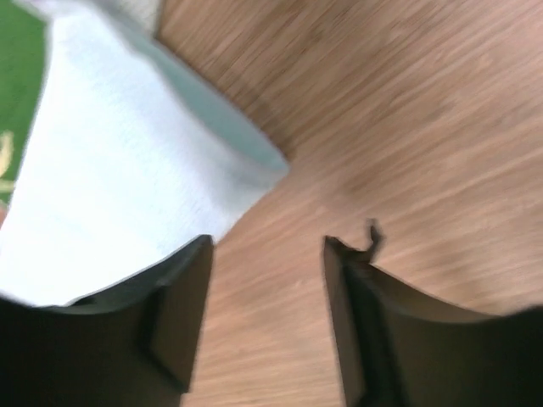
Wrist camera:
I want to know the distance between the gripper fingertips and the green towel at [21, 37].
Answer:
~15.5 cm
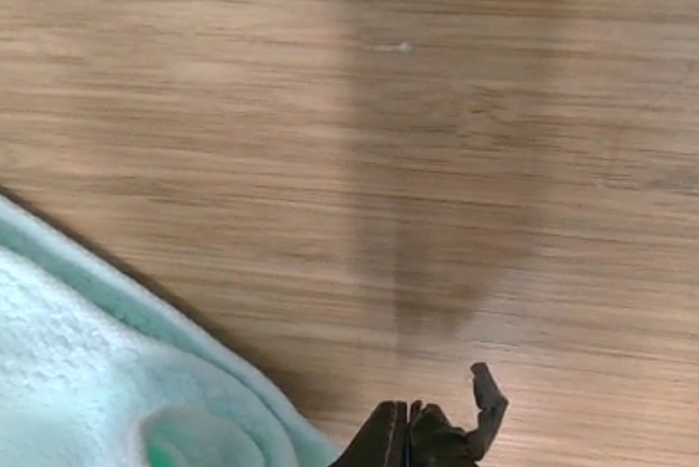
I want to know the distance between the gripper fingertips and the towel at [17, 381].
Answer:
~9.7 cm
